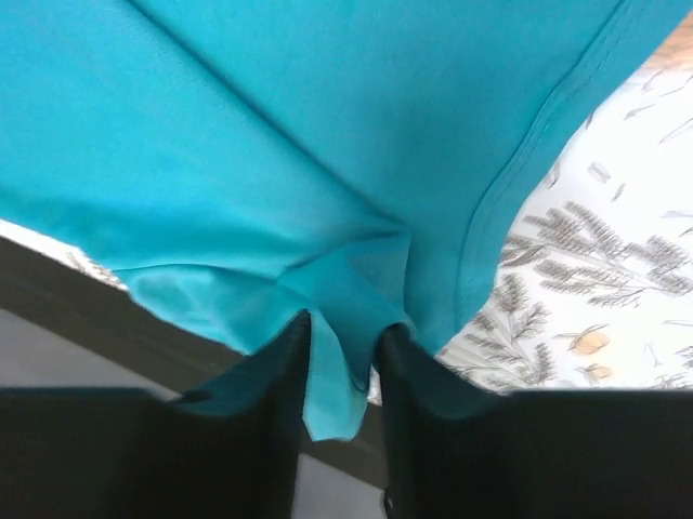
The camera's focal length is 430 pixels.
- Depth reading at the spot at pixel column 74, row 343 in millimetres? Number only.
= 381
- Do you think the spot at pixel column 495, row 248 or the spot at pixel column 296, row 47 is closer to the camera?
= spot at pixel column 296, row 47
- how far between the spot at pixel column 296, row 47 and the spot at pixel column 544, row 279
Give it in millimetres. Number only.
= 121
